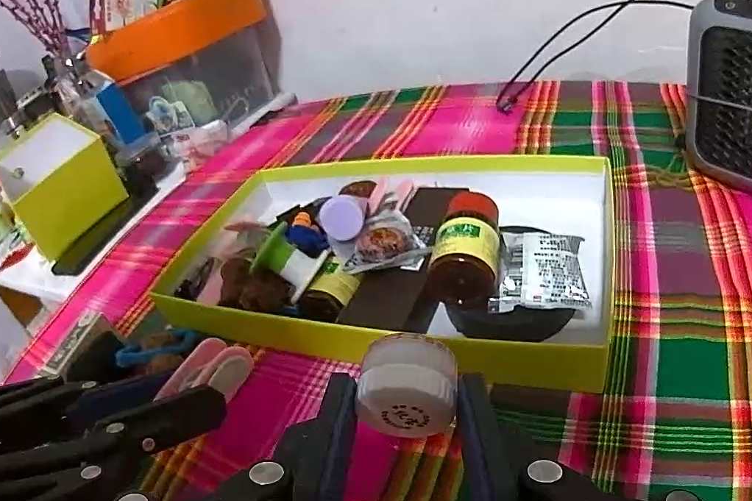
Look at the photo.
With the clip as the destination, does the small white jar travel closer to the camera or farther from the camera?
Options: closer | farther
farther
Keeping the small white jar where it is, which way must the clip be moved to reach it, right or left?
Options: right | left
right
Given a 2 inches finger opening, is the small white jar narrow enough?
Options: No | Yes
Yes
